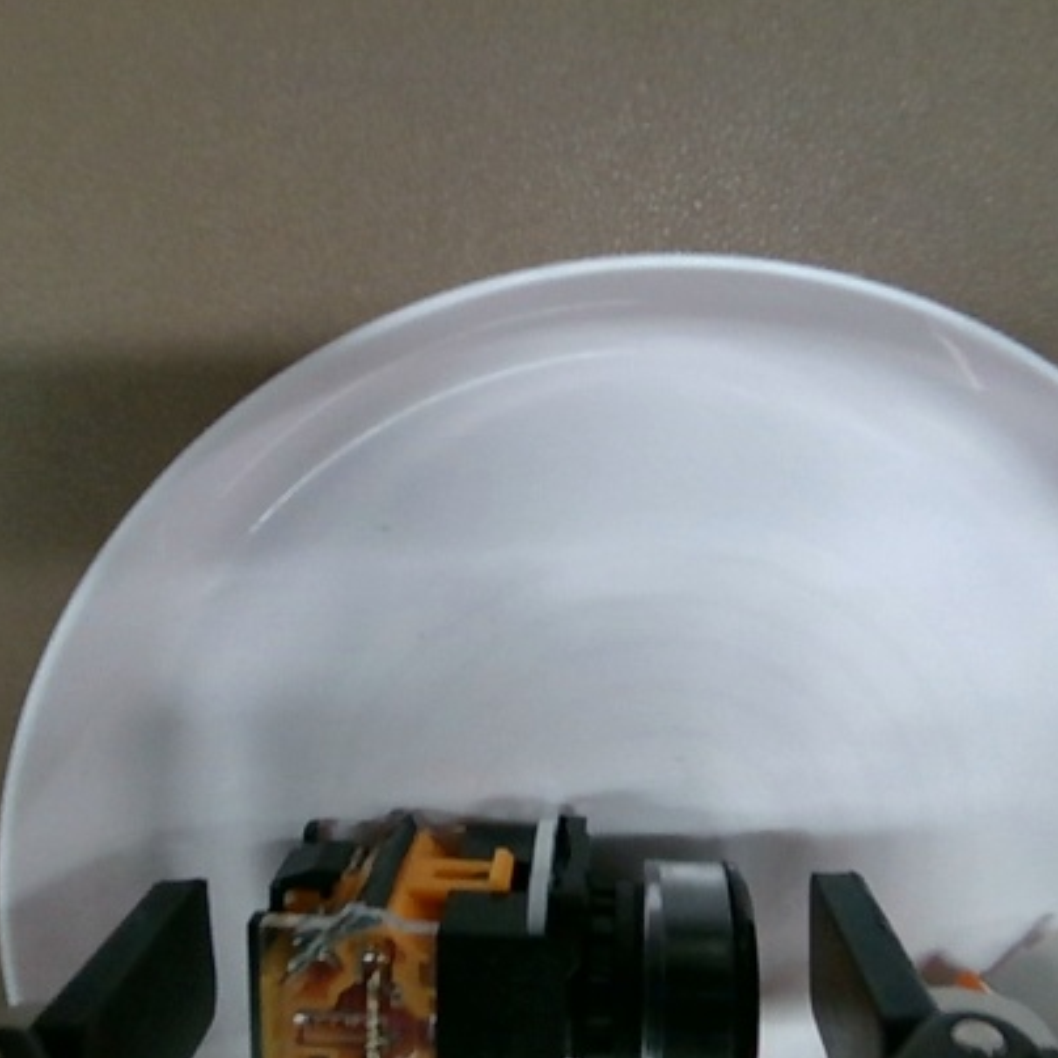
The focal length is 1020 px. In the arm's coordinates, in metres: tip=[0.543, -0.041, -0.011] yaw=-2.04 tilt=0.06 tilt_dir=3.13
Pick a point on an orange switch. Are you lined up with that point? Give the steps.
Orange switch: pixel (493, 996)
Going straight down, the gripper lands at: (510, 894)
Offset right in the picture ≈ -0.001 m
Offset up in the picture ≈ 0.005 m (measured in the arm's xy plane; from this camera angle, the point appears below the landing spot)
Picture right, in the arm's axes = (cos(yaw), sin(yaw)) = (cos(-2.04), sin(-2.04)) = (-0.452, -0.892)
Picture up, in the arm's axes = (-sin(yaw), cos(yaw)) = (0.892, -0.452)
Move = offset right * picture right + offset up * picture up = -0.001 * (-0.452, -0.892) + 0.005 * (0.892, -0.452) = (0.005, -0.001) m
Goal = tip + move = (0.543, -0.041) + (0.005, -0.001) = (0.548, -0.042) m
Length of the move = sqrt(0.005^2 + (-0.001)^2) = 0.005 m
Lined up (within 0.02 m)? 0.005 < 0.02, so yes
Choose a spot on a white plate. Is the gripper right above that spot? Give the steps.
White plate: pixel (726, 598)
Going straight down, the gripper lands at: (510, 894)
Offset right in the picture ≈ 0.034 m
Offset up in the picture ≈ 0.051 m
Picture right, in the arm's axes = (cos(yaw), sin(yaw)) = (cos(-2.04), sin(-2.04)) = (-0.452, -0.892)
Picture up, in the arm's axes = (-sin(yaw), cos(yaw)) = (0.892, -0.452)
Move = offset right * picture right + offset up * picture up = 0.034 * (-0.452, -0.892) + 0.051 * (0.892, -0.452) = (0.030, -0.053) m
Goal = tip + move = (0.543, -0.041) + (0.030, -0.053) = (0.573, -0.094) m
Length of the move = sqrt(0.030^2 + (-0.053)^2) = 0.061 m
Lined up (within 0.02 m)? 0.061 >= 0.02, so no
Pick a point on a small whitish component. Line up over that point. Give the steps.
Small whitish component: pixel (1046, 972)
Going straight down, the gripper lands at: (510, 894)
Offset right in the picture ≈ 0.085 m
Offset up in the picture ≈ -0.010 m
Picture right, in the arm's axes = (cos(yaw), sin(yaw)) = (cos(-2.04), sin(-2.04)) = (-0.452, -0.892)
Picture up, in the arm's axes = (-sin(yaw), cos(yaw)) = (0.892, -0.452)
Move = offset right * picture right + offset up * picture up = 0.085 * (-0.452, -0.892) + (-0.010) * (0.892, -0.452) = (-0.047, -0.071) m
Goal = tip + move = (0.543, -0.041) + (-0.047, -0.071) = (0.496, -0.112) m
Length of the move = sqrt((-0.047)^2 + (-0.071)^2) = 0.085 m
Lined up already (within 0.02 m)? 0.085 >= 0.02, so no
